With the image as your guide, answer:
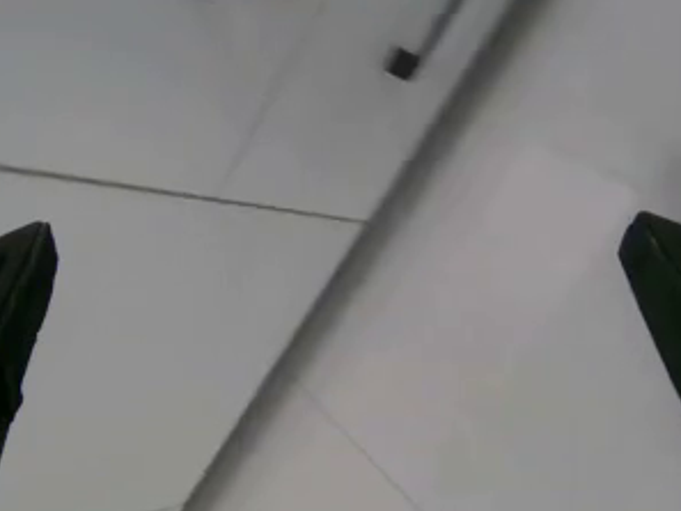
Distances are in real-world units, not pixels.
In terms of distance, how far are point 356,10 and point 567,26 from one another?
32.6 centimetres

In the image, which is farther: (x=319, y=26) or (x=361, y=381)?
(x=361, y=381)

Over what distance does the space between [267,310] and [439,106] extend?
0.705ft

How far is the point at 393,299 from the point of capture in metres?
0.816

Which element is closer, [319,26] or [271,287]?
[319,26]

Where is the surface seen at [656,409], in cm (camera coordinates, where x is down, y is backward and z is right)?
(13.6, -67.1, 27.6)

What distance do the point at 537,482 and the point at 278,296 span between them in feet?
1.042

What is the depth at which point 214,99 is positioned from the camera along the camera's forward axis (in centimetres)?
45.3

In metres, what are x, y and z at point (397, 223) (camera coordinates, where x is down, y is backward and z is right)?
(-0.027, -0.670, 0.049)

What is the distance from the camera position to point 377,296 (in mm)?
716

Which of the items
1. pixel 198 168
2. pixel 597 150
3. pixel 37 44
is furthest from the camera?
pixel 597 150

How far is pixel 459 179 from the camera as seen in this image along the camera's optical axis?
0.785m

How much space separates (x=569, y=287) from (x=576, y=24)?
0.249 metres

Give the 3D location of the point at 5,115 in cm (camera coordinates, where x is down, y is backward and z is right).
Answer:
(-7.0, -37.1, -16.9)

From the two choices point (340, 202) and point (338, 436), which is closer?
point (340, 202)

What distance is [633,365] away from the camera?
685 millimetres

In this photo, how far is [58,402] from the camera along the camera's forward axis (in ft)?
1.697

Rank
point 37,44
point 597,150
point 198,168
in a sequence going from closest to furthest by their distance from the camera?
point 37,44 → point 198,168 → point 597,150

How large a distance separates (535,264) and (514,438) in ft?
0.559

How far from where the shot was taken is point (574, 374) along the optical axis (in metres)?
0.711

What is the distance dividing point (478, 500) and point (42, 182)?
538 mm

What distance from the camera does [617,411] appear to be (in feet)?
2.259

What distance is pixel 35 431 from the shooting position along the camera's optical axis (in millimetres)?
520
